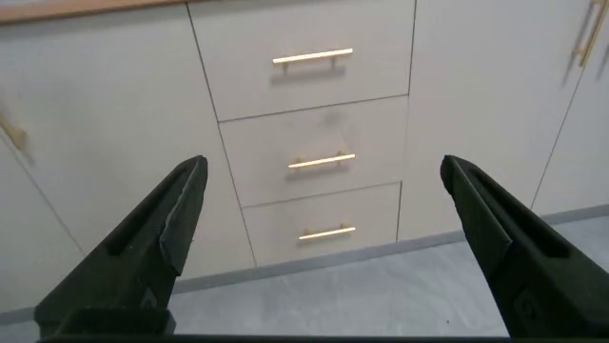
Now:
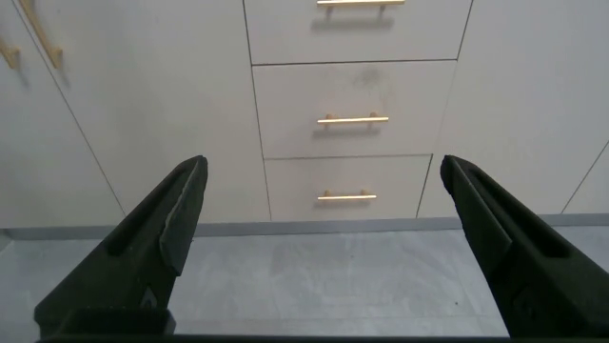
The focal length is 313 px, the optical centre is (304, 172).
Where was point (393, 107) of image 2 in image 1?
[358, 143]
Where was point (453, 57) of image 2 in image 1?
[404, 93]
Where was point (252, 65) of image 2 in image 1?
[219, 122]
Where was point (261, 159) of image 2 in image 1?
[238, 208]
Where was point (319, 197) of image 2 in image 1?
[300, 237]
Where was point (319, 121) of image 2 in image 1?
[290, 166]
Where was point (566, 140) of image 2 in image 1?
[518, 151]
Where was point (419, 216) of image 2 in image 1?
[399, 240]
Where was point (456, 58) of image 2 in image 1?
[407, 93]
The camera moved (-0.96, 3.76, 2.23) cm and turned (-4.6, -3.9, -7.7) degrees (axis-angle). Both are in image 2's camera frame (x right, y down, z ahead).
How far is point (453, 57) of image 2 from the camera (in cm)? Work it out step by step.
Match in image 1: (404, 93)
Lens distortion: small
With the camera's turn undone = (404, 93) rotated by (4.6, 3.9, 7.7) degrees = (443, 80)
Disparity in y = 80 − 57 = 23 px
Pixels from centre = 80 − 172 = -92 px
Depth = (focal length × move down − pixels from centre × move ahead) ÷ disparity = (313 × 3.76 − (-92) × 2.23) ÷ 23 = (1176.88 − (-205.16)) ÷ 23 = 1382.04 ÷ 23 = 60.1 cm
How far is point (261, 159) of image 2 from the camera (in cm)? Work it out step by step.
Match in image 1: (238, 208)
Lens distortion: small
With the camera's turn undone = (238, 208) rotated by (4.6, 3.9, 7.7) degrees = (258, 175)
Disparity in y = 175 − 159 = 16 px
Pixels from centre = 175 − 172 = 3 px
Depth = (focal length × move down − pixels from centre × move ahead) ÷ disparity = (313 × 3.76 − 3 × 2.23) ÷ 16 = (1176.88 − 6.69) ÷ 16 = 1170.19 ÷ 16 = 73.1 cm
